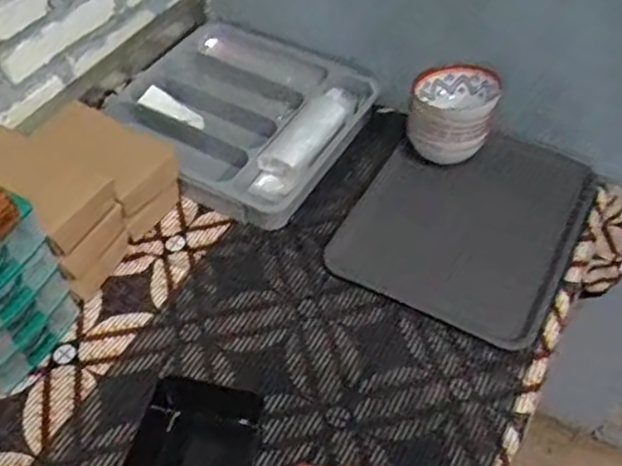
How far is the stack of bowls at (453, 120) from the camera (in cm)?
94.3
